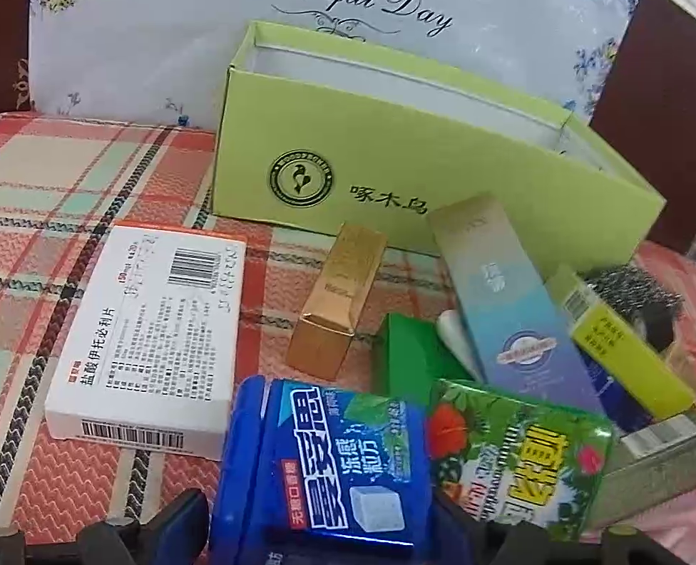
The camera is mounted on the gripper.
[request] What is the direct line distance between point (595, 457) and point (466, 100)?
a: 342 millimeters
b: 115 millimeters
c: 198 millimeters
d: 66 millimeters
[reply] a
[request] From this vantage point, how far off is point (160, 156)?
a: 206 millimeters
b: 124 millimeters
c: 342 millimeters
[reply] c
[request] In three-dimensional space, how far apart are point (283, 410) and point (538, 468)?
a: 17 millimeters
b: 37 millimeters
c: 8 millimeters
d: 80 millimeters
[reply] d
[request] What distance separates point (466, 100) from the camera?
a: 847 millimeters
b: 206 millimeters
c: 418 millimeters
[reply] c
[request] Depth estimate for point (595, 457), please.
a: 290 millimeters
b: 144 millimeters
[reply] b
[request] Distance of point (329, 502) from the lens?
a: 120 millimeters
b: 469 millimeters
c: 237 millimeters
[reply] a
